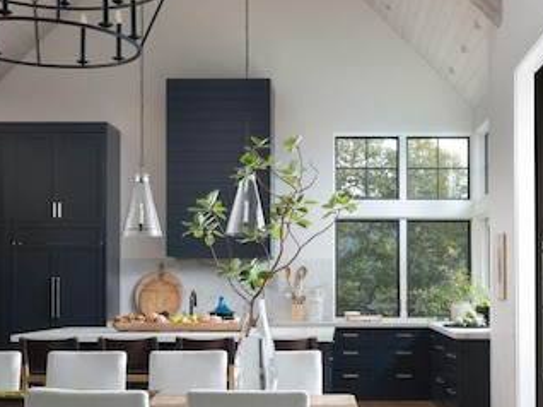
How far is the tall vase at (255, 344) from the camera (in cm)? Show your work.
Endpoints: (259, 297), (259, 390)
Physical size ~ 38.9 cm
Size in pixels = 390 - 297 = 93 px
Focal length ~ 890 px
Depth = focal length * physical size / size in pixels = 890 * 38.9 / 93 = 372.3 cm
